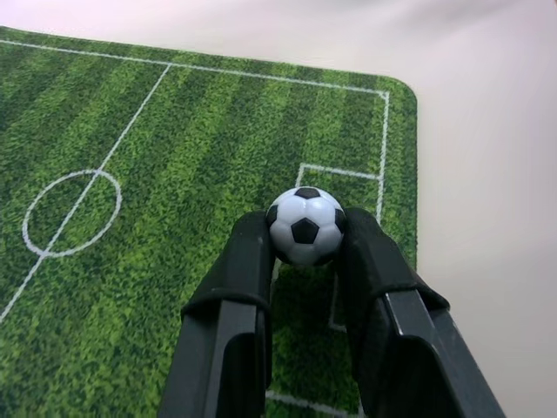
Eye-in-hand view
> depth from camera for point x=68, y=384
9.6 centimetres
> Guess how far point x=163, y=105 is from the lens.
16.7 centimetres
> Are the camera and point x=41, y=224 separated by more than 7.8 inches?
no
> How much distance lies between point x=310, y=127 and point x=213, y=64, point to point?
7.0 centimetres
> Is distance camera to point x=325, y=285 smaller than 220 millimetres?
yes
